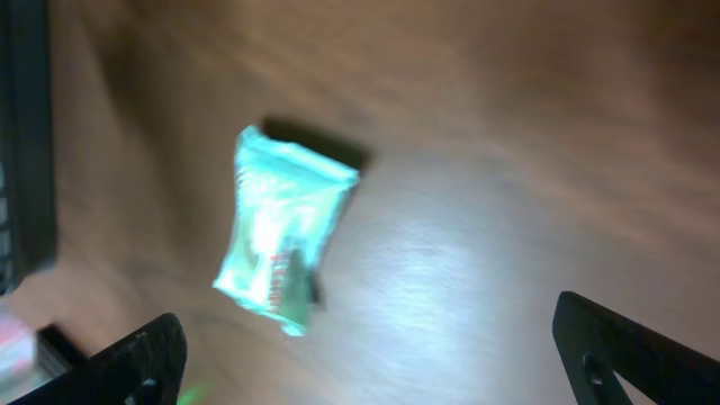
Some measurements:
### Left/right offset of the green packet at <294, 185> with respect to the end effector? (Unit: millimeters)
37 millimeters to the left

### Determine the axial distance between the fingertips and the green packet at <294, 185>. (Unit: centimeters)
12.5 centimeters

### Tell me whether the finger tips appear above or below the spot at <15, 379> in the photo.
above

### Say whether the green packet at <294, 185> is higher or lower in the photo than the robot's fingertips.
higher

